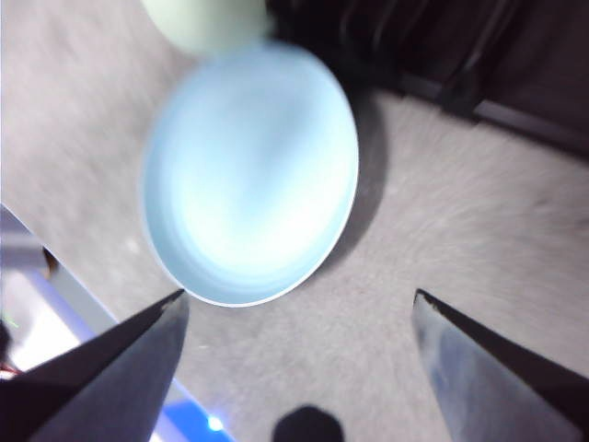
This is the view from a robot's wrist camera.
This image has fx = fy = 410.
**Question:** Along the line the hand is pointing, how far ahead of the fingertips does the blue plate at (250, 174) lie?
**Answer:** 21.6 centimetres.

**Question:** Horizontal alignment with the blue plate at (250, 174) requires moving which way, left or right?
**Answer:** Left.

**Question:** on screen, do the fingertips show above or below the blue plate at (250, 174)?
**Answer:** Below.

